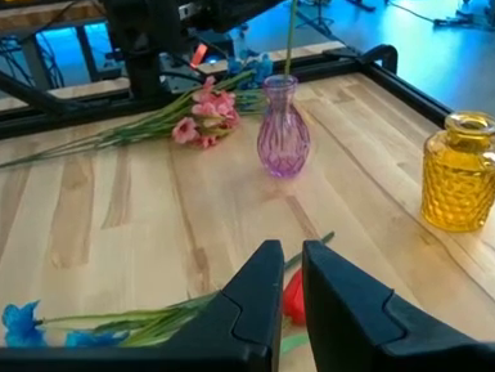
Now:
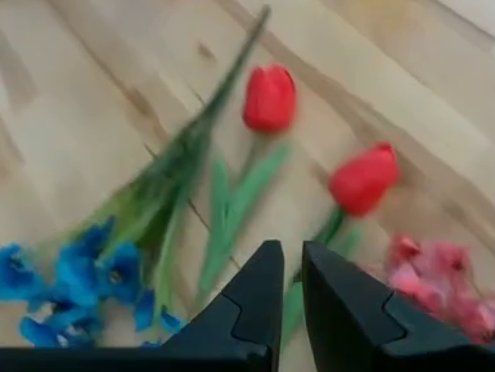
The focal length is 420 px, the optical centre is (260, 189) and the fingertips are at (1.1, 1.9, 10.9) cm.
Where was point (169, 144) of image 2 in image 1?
[204, 295]
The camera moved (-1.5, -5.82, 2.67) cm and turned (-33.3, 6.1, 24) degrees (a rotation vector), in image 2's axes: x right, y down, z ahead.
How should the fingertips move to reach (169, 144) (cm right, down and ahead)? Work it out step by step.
Same point in image 1: (204, 295)
Lens distortion: small
Corrected for the turn = (204, 295) rotated by (33.3, -6.1, -24) degrees = (154, 75)
Disparity in y = 75 - 144 = -69 px
Pixels from centre = 75 - 189 = -114 px
Depth = (focal length × move down - pixels from centre × move ahead) / disparity = (420 × (-5.82) - (-114) × 2.67) / (-69) = (-2444.4 - (-304.38)) / (-69) = -2140.02 / (-69) = 31.0 cm
Right of the camera = (x - centre x) × depth / focal length = (169 - 260) × 31.0 / 420 = -6.7 cm
Down from the camera = (y - centre y) × depth / focal length = (144 - 189) × 31.0 / 420 = -3.3 cm
Offset = (right, down, depth) - fingertips = (-6.7, -3.3, 31.0) - (1.1, 1.9, 10.9) = (-7.8, -5.2, 20.1) cm
Would the fingertips close on that exact spot? no
